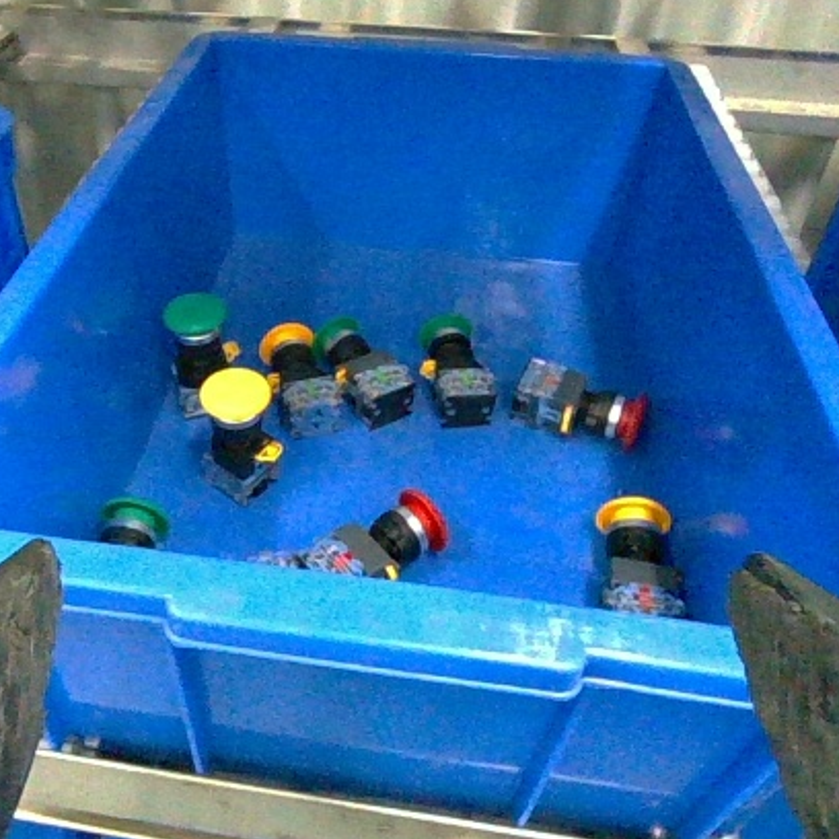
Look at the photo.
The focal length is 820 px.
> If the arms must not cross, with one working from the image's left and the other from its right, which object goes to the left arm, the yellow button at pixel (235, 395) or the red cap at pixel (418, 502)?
The yellow button
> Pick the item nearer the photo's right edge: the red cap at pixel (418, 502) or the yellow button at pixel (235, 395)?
The red cap
